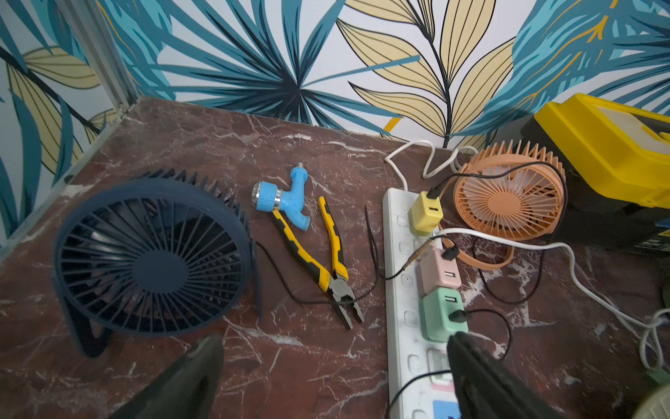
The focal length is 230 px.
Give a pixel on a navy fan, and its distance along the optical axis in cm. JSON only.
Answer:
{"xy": [153, 262], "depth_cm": 17.9}

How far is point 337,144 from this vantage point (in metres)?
0.458

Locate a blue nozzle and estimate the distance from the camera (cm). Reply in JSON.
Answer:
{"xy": [287, 198], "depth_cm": 32.6}

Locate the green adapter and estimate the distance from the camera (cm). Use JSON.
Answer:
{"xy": [440, 316], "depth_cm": 23.2}

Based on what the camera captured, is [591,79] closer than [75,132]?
No

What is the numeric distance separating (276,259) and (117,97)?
0.427 meters

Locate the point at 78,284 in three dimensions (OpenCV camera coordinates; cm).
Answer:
(-18.6, 5.1, 17.1)

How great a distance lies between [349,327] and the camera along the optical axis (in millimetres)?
264

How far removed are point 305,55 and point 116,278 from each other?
39.5 centimetres

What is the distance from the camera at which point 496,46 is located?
0.410m

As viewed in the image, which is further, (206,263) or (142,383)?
(142,383)

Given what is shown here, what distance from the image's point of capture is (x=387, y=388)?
251mm

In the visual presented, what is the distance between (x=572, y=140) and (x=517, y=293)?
0.222 meters

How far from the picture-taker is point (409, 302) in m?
0.277

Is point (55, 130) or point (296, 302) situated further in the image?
point (55, 130)

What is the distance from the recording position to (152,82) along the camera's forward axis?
1.432 ft

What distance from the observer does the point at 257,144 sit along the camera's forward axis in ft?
1.359

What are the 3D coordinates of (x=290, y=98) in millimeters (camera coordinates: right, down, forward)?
(-85, -203, 463)

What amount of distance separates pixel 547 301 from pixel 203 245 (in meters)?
0.470

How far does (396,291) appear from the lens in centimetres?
28.2
